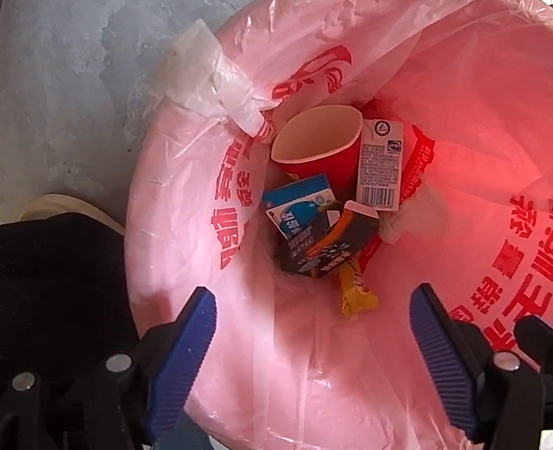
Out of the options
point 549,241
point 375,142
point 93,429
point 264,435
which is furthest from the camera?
point 375,142

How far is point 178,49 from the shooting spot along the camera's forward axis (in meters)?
0.100

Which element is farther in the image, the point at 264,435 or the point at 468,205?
the point at 468,205

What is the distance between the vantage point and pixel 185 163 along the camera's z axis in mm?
123

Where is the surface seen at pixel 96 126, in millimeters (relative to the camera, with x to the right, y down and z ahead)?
(-215, -111, 372)

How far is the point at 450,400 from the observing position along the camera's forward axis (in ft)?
0.248

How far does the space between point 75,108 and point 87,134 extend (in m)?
0.037

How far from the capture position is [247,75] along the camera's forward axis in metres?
0.118

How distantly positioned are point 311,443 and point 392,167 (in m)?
0.240

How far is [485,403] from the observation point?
0.062m

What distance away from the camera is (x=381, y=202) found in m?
0.320

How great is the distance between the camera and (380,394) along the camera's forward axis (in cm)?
21.4

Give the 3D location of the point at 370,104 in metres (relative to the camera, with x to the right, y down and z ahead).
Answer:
(0.086, -0.111, 0.310)

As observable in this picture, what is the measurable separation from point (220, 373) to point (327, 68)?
170mm

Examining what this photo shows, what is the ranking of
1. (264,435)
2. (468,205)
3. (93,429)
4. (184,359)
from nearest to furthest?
(93,429), (184,359), (264,435), (468,205)

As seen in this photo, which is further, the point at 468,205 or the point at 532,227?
the point at 468,205

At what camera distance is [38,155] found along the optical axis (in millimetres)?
377

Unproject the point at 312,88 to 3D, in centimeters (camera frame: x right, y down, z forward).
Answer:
(2.3, -9.1, 22.6)

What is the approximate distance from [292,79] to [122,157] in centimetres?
27.2

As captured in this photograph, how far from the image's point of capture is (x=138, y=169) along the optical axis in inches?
4.50

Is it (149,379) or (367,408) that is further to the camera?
(367,408)

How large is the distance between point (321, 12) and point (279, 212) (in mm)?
217
